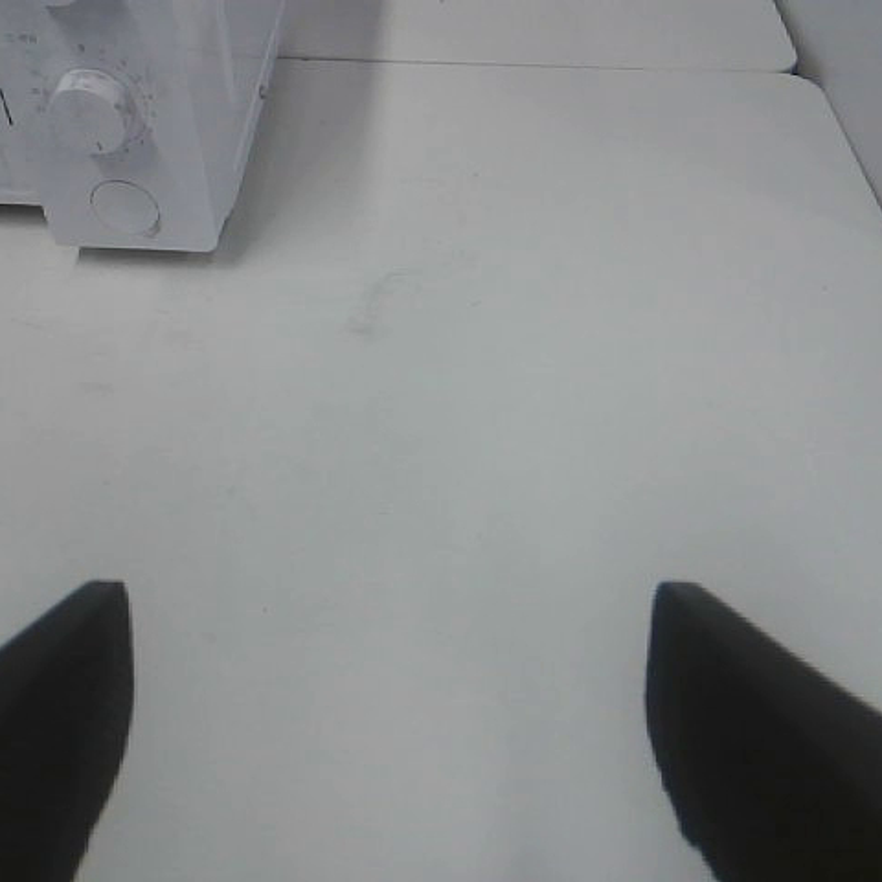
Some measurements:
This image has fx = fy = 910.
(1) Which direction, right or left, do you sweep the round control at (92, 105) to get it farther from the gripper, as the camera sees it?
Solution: left
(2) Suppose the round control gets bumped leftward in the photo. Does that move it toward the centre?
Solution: no
